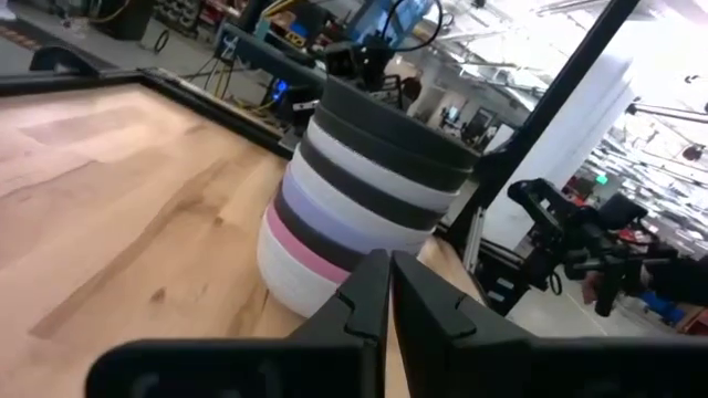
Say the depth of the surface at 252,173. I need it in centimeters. 43.9 centimeters
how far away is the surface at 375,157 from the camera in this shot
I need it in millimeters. 247 millimeters
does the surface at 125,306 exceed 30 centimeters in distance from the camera no
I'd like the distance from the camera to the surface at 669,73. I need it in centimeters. 355.2 centimeters
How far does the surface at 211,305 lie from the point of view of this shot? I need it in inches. 10.0 inches
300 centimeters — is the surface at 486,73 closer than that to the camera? no
